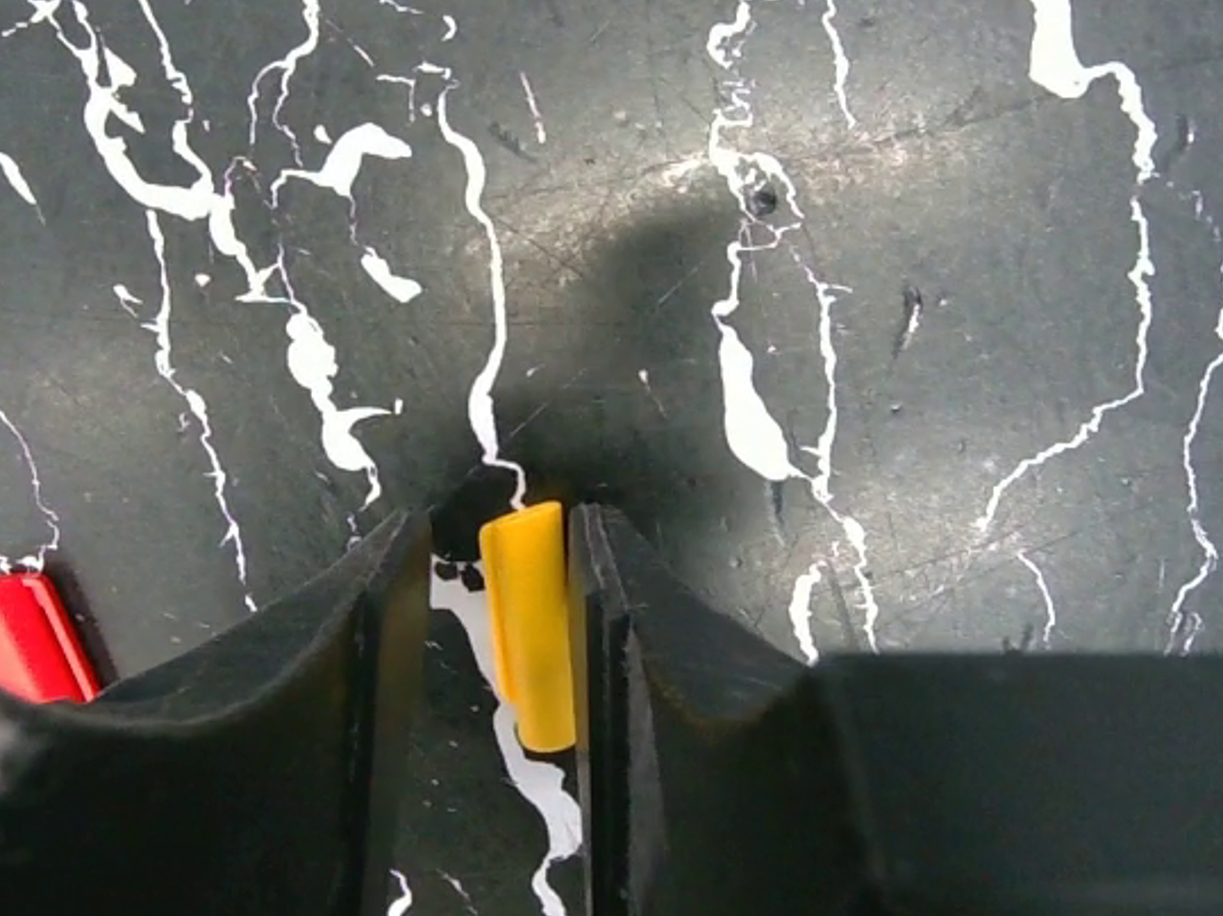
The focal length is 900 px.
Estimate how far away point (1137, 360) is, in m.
0.14
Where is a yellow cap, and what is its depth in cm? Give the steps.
Location: (523, 544)
Opposite edges: (520, 512), (540, 750)
Span in the image = √((540 − 520)² + (750 − 512)²) = 239 px
True span ≈ 4.2 cm
Depth = focal length × true span ÷ span in the image = 900 × 4.2 ÷ 239 = 15.8 cm
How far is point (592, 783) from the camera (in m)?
0.11
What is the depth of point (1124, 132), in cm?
13.4
